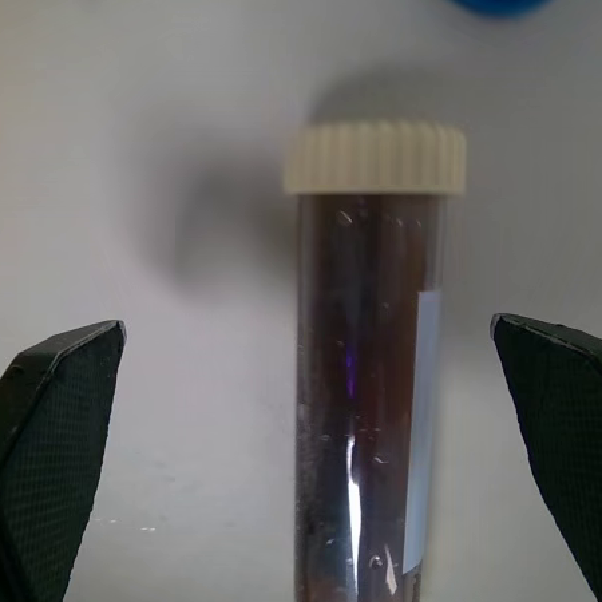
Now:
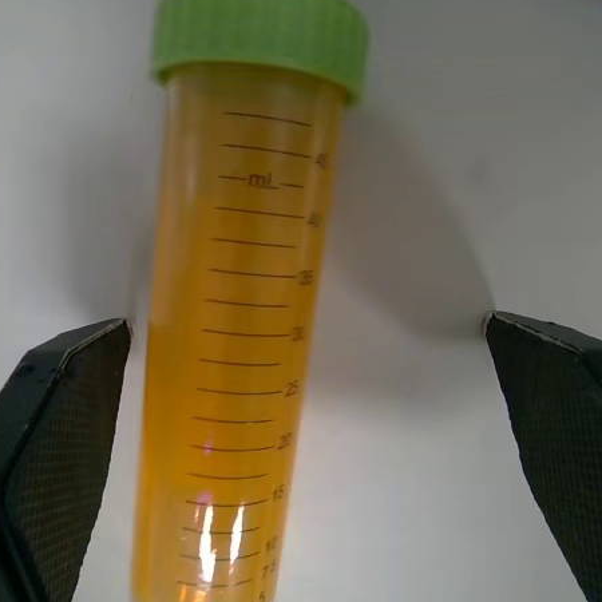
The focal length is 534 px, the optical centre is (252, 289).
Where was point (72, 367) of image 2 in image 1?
on the gripper
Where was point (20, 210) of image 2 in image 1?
out of view
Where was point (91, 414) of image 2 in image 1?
on the gripper
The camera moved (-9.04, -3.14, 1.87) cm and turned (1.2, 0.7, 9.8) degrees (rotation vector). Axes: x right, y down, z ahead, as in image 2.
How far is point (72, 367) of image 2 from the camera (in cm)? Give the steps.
Match in image 1: it moves with the camera, so can't triangulate
Estimated depth: about 7.6 cm
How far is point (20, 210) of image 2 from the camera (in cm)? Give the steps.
Match in image 1: out of view, so can't triangulate
Estimated depth: about 10.3 cm
